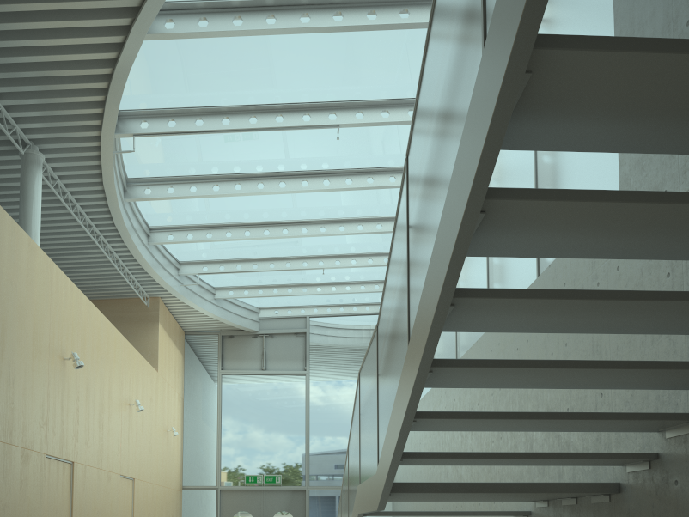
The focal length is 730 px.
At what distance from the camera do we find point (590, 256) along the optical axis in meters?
2.85

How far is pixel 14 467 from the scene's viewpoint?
21.1ft

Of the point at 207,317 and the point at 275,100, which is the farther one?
the point at 207,317

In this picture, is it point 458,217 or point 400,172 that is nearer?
point 458,217

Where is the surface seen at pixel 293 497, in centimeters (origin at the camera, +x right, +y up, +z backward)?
(-115, -521, -1560)

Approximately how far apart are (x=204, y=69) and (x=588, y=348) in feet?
16.3

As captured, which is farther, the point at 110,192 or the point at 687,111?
the point at 110,192

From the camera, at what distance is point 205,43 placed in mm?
7790

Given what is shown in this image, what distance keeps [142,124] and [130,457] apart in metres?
4.87

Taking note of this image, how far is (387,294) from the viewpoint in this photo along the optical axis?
14.7ft

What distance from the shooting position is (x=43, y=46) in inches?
272

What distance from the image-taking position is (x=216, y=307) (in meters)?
15.3

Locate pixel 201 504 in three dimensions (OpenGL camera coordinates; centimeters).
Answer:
(-319, -530, -1538)

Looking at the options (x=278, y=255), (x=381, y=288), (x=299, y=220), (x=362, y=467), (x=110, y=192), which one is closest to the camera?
(x=362, y=467)

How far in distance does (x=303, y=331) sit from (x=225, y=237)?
17.2ft

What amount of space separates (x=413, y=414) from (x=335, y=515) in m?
13.0

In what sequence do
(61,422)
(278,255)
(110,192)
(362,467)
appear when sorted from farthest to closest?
(278,255) > (110,192) > (61,422) > (362,467)

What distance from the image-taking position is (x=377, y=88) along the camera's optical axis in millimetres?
8770

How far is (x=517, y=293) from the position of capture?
2808 mm

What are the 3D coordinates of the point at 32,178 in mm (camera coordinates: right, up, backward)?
(-3244, 790, -8088)

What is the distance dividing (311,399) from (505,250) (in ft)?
45.9

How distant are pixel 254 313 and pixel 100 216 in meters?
6.96

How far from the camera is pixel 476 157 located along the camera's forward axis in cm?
223
